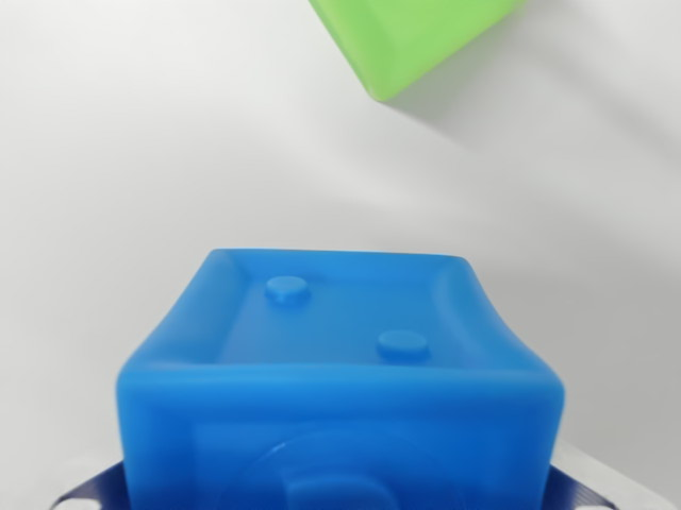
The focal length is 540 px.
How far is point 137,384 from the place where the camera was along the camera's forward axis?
0.225ft

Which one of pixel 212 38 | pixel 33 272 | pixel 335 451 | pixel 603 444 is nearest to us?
pixel 335 451

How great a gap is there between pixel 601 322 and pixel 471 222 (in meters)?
0.064

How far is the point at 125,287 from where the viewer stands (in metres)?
0.199

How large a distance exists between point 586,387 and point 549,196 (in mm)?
79

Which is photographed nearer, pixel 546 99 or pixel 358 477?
pixel 358 477

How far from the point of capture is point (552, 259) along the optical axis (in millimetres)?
197

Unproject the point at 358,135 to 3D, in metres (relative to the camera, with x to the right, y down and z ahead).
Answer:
(0.003, -0.042, 0.184)

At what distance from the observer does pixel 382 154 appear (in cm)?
18.6

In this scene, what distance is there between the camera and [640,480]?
0.225m

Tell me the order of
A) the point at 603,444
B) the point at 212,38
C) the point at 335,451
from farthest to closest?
the point at 603,444 > the point at 212,38 > the point at 335,451

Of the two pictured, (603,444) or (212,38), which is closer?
(212,38)

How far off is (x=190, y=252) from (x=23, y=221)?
0.059m

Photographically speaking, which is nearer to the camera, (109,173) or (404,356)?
(404,356)

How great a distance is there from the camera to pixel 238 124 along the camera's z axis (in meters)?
0.183

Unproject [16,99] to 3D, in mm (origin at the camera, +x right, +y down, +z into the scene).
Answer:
(-110, -52, 180)

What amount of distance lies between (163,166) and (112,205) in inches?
0.93

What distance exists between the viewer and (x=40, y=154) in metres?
0.185

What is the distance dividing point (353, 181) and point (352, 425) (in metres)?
0.128

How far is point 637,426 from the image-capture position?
217 millimetres

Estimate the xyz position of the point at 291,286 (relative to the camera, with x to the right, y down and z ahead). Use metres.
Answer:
(-0.010, 0.005, 0.094)

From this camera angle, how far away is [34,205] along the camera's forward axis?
7.49 inches

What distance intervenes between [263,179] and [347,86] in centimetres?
4.3
